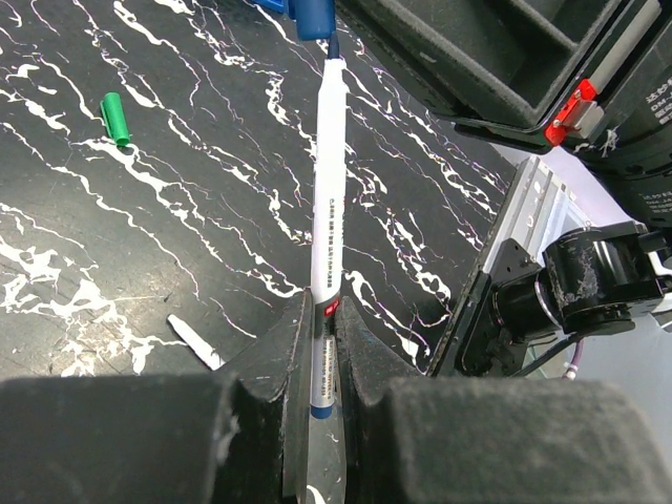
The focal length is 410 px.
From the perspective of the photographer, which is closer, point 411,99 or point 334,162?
point 334,162

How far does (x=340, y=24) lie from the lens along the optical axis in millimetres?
511

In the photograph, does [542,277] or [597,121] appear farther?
[542,277]

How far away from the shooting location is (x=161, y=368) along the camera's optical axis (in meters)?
0.265

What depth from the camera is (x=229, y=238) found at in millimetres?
325

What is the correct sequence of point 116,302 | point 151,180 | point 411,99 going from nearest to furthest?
point 116,302, point 151,180, point 411,99

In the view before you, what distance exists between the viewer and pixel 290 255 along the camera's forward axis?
346 mm

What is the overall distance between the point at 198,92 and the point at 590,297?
373mm

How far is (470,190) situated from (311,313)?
422 millimetres

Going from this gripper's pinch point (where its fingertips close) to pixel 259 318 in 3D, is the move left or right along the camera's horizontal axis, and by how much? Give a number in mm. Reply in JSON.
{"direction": "left", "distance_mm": 50}

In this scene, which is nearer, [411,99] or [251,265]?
[251,265]

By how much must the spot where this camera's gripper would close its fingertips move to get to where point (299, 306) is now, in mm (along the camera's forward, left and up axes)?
(-15, 8, 2)

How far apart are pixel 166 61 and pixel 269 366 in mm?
363

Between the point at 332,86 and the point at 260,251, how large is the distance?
22.8 cm

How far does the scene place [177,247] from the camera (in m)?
0.302

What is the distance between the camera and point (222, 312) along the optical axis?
29.9 centimetres

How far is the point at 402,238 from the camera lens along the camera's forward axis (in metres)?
0.417

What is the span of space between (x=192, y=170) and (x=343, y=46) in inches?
11.02

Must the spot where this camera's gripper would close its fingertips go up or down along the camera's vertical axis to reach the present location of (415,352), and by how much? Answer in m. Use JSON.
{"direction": "down", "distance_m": 0.068}

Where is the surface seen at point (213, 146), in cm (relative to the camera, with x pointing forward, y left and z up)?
(35.2, 9.8, 9.2)

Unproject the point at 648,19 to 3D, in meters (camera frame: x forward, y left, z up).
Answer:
(0.119, -0.093, 0.069)

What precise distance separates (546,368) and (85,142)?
1.593 ft

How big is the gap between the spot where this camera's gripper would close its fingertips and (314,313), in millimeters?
11

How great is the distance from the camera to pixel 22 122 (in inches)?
11.15

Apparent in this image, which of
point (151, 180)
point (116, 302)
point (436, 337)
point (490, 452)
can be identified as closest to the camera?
point (490, 452)

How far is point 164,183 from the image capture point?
0.317 metres

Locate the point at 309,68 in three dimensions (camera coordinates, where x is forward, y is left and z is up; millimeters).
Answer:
(451, 21, 204)
